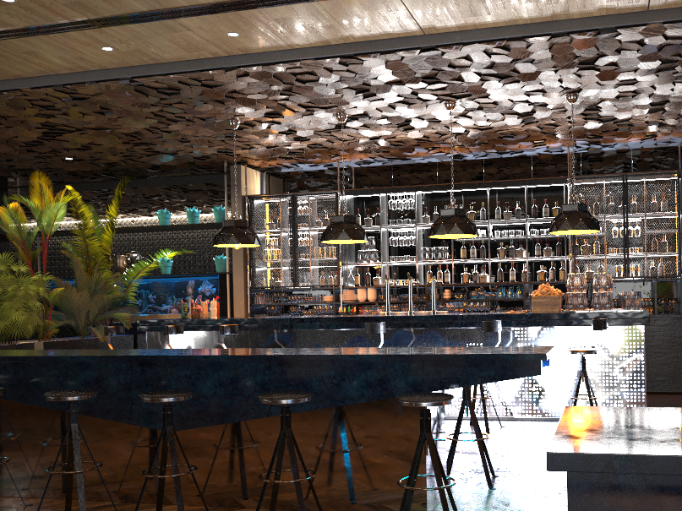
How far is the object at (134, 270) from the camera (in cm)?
1281.9
